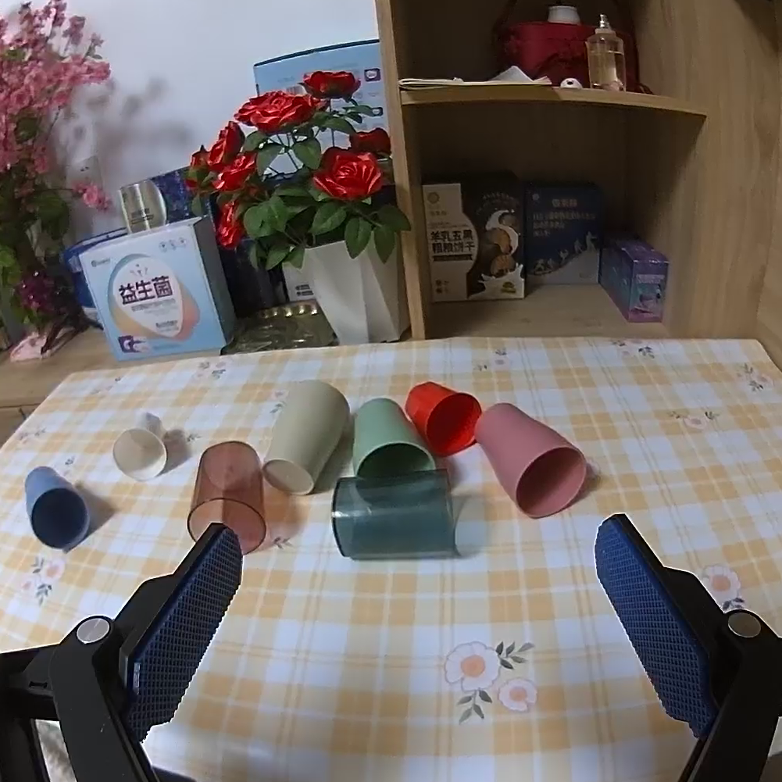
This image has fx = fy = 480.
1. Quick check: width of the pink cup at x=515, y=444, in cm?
Somewhere near 6.4 centimetres.
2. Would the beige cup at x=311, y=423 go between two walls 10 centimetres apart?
Yes.
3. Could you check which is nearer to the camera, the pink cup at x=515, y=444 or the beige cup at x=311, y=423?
The pink cup, it seems.
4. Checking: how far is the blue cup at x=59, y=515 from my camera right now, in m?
The camera is 0.418 metres from the blue cup at x=59, y=515.
